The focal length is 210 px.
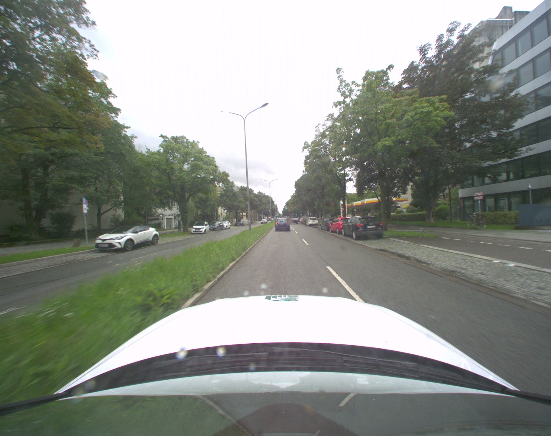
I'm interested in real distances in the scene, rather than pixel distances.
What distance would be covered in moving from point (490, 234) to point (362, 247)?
693 cm

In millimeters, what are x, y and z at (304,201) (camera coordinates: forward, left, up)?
(45001, -5559, 3360)

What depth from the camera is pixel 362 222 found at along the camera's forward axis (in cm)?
1296

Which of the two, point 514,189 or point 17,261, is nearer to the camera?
point 17,261

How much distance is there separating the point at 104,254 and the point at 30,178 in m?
13.0

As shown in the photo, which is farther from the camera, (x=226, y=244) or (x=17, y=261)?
(x=17, y=261)

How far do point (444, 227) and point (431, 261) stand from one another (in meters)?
12.2

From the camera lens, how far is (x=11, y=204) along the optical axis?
18834mm

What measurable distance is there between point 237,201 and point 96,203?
2769 centimetres

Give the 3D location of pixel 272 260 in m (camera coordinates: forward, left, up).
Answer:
(7.43, 0.25, -1.55)

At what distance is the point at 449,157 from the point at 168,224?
44.9m

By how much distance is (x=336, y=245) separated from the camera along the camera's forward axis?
10951 millimetres

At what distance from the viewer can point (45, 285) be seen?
5.59 metres

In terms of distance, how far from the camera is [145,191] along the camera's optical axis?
2674 centimetres

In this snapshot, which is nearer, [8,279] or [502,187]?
[8,279]

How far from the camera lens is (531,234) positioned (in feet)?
32.5

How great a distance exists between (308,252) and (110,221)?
30398 mm

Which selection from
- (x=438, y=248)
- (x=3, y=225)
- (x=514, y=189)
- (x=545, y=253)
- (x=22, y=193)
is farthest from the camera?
(x=514, y=189)

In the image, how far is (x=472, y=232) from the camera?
12.2 meters

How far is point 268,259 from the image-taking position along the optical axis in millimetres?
7607

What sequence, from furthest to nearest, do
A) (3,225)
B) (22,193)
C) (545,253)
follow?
(3,225) > (22,193) > (545,253)

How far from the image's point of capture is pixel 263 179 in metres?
47.2

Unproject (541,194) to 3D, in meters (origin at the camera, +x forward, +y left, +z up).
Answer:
(22.84, -29.09, 2.47)
